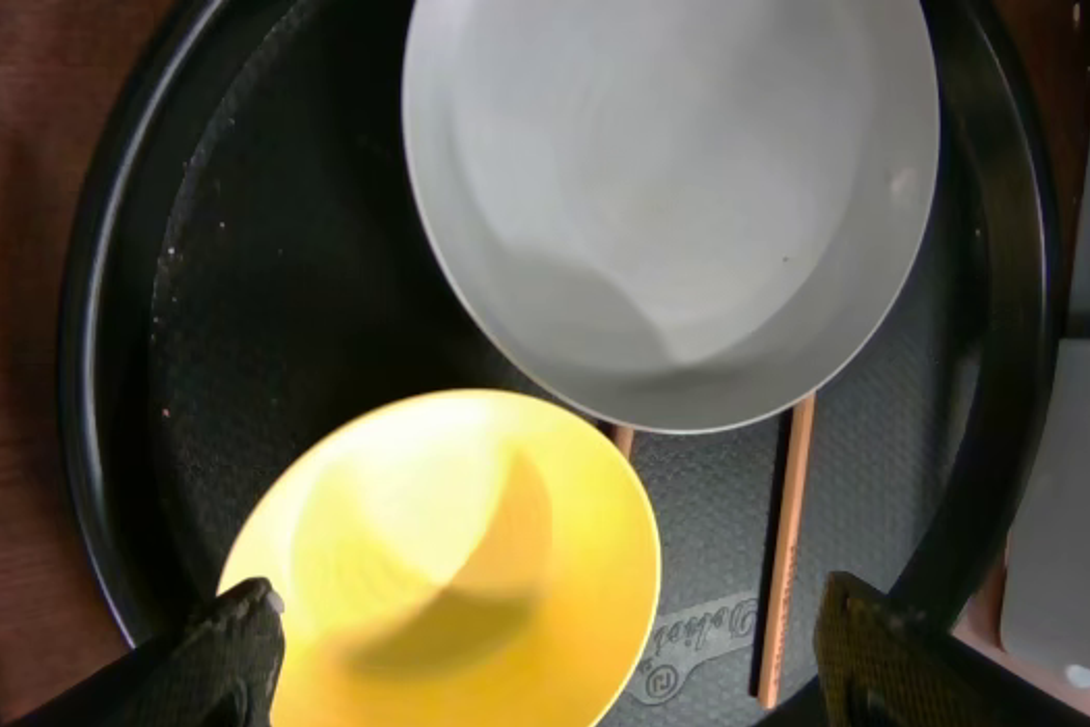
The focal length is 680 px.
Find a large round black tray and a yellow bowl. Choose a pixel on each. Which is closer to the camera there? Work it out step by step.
Large round black tray: pixel (264, 318), depth ≈ 19.3 cm
Yellow bowl: pixel (449, 539), depth ≈ 21.9 cm
Comparison: 19.3 < 21.9
Answer: large round black tray
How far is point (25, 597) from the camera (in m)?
0.19
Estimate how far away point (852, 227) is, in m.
0.25
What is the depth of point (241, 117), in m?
0.18
